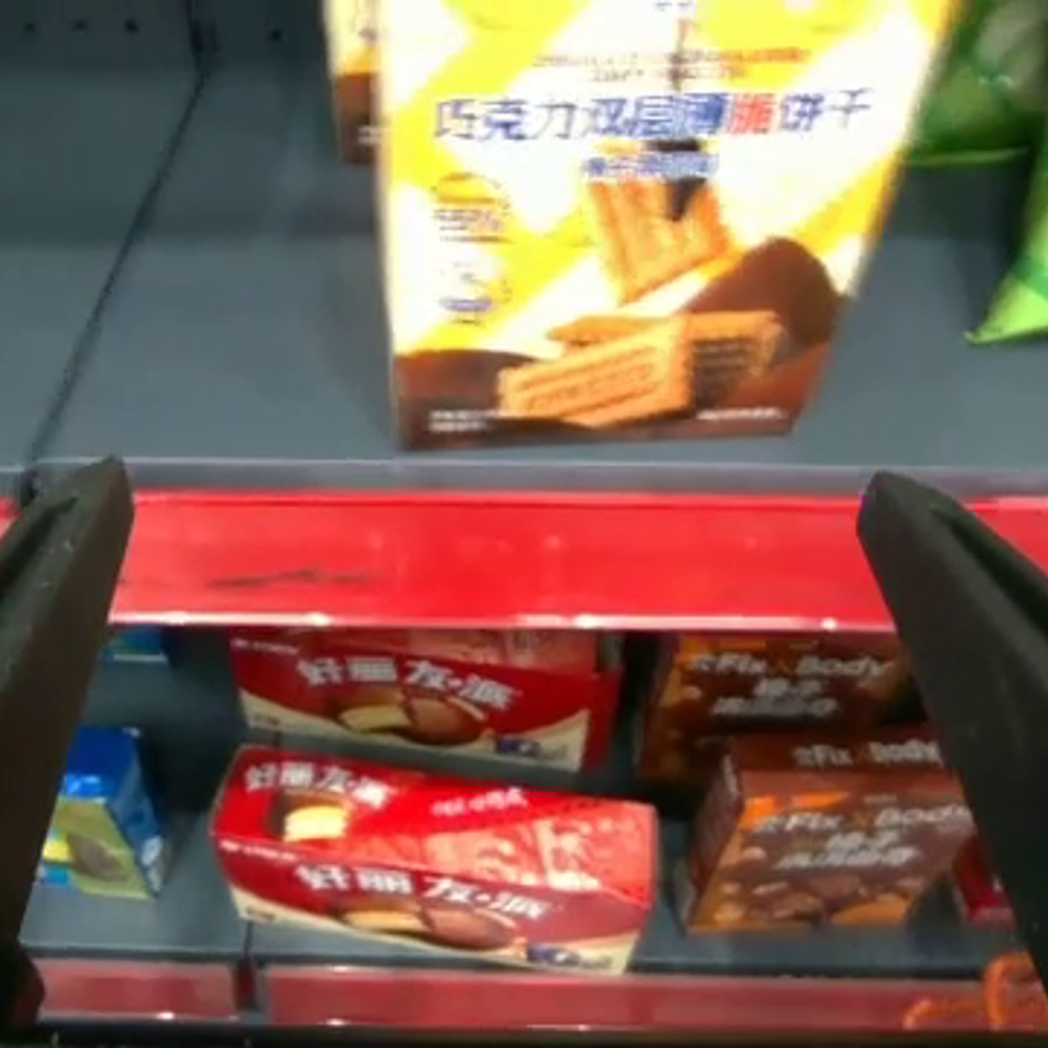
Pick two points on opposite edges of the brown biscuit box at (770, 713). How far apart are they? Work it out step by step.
Physical size ≈ 14.3 cm
Edges: (647, 713), (886, 713)
Apparent size = 886 − 647 = 239 px
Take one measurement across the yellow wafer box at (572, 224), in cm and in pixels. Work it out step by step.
Physical size ≈ 11.9 cm
Edges: (385, 224), (880, 224)
Apparent size = 880 − 385 = 495 px
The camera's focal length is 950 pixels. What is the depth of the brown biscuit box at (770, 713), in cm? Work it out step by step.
Depth = focal length × physical size ÷ apparent size = 950 × 14.3 ÷ 239 = 56.8 cm
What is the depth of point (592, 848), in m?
0.504
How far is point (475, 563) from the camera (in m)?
0.266
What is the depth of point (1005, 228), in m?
0.355
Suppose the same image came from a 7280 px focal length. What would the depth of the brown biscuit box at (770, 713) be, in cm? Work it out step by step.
Depth = focal length × physical size ÷ apparent size = 7280 × 14.3 ÷ 239 = 435.6 cm
